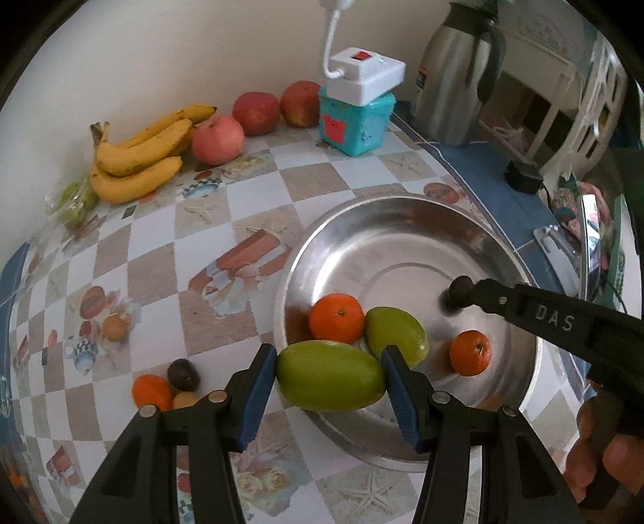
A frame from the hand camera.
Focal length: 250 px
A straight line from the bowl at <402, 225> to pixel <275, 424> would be 20 centimeters long.
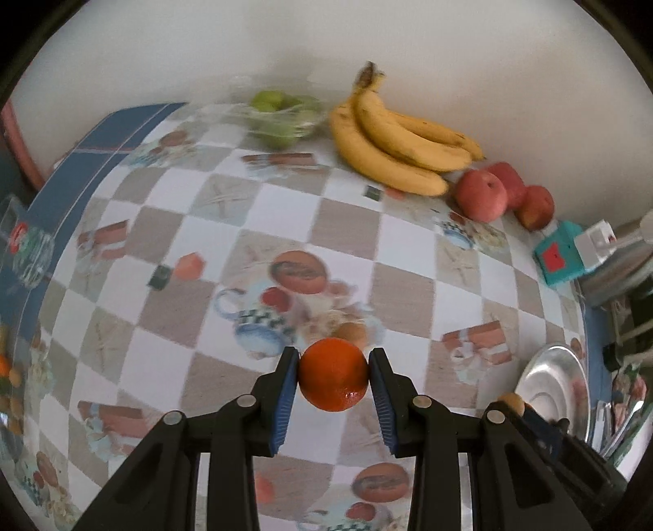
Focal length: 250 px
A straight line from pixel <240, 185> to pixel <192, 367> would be 19 centimeters long.
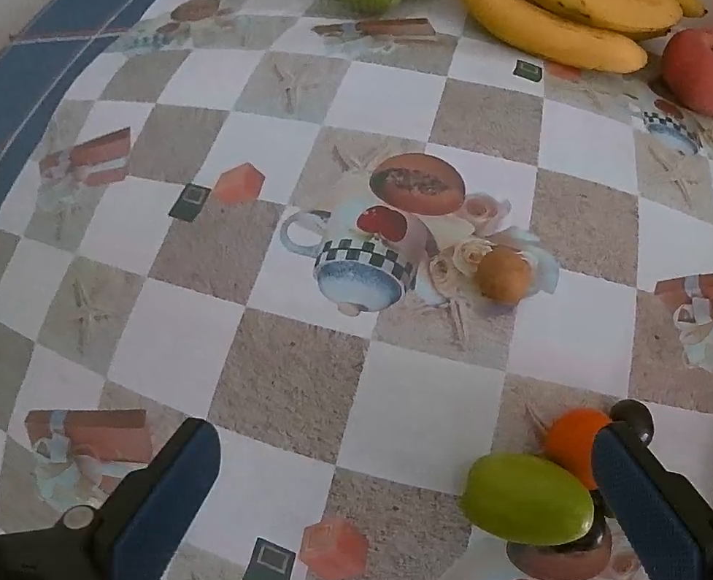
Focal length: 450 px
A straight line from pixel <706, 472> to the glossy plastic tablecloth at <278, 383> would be 22 centimeters long.
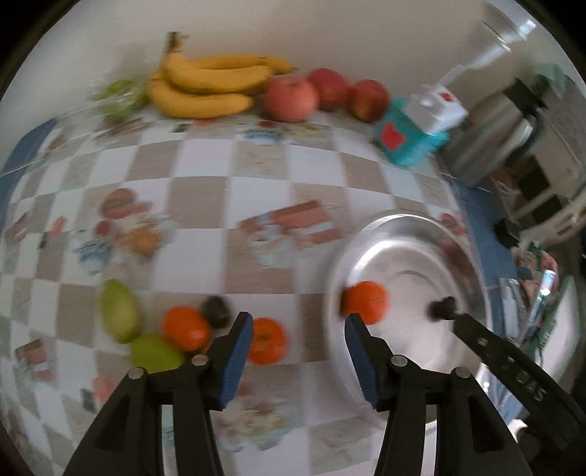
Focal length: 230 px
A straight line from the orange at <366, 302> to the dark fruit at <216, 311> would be 12 centimeters long.
